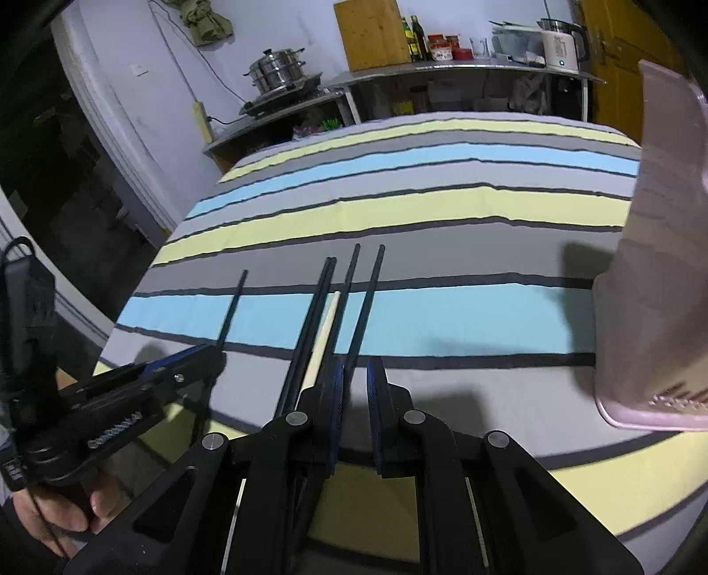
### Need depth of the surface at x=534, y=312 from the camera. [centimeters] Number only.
12.6

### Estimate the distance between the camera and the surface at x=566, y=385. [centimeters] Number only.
9.7

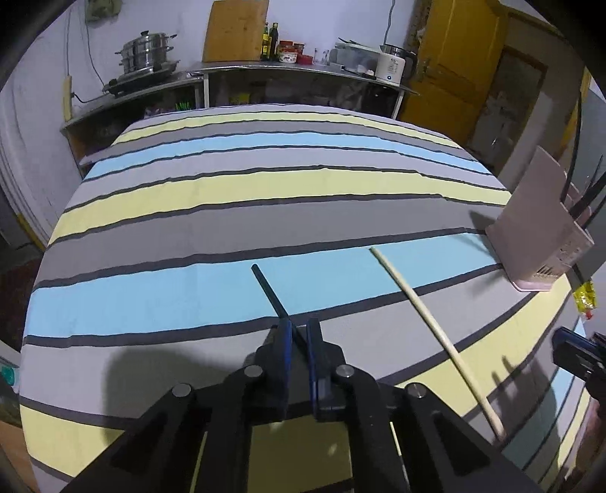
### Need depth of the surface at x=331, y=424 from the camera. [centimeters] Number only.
10.0

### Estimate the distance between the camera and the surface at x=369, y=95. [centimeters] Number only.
120.3

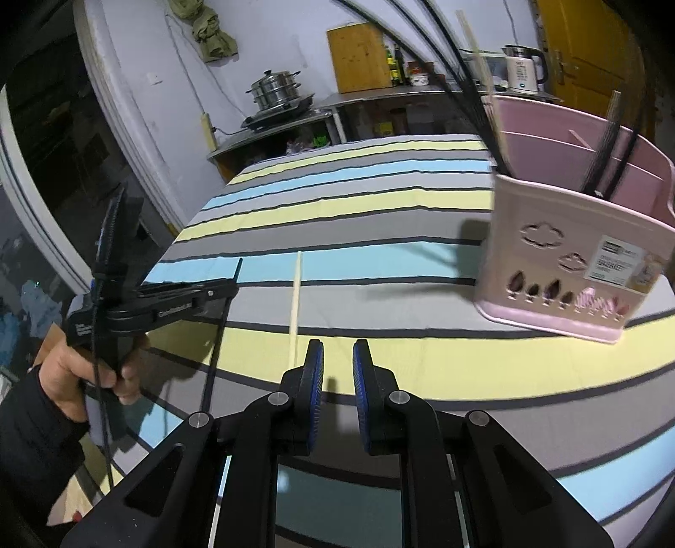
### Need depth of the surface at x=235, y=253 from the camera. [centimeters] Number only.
32.4

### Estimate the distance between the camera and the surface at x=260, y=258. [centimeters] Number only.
29.9

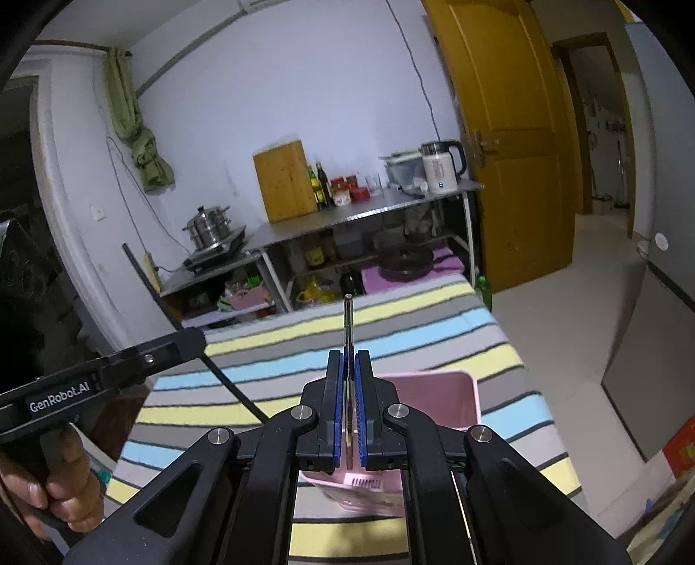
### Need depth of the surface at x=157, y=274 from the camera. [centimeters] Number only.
126.4

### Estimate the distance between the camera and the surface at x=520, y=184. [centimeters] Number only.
117.2

